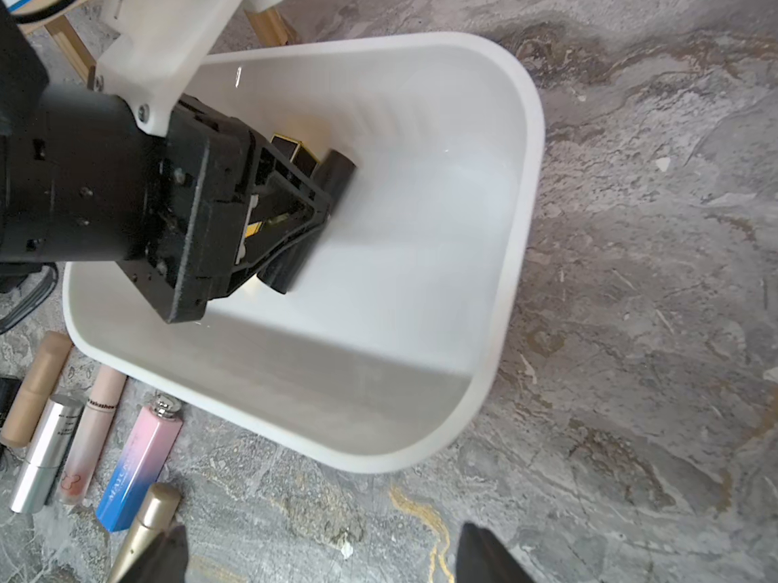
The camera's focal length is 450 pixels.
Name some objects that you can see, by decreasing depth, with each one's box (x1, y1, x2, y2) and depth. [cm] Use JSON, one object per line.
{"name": "silver lipstick tube", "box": [10, 395, 84, 515], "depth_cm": 31.6}
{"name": "pink lip gloss tube", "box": [57, 366, 127, 506], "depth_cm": 30.3}
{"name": "pink lip gloss tube", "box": [96, 394, 182, 532], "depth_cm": 26.9}

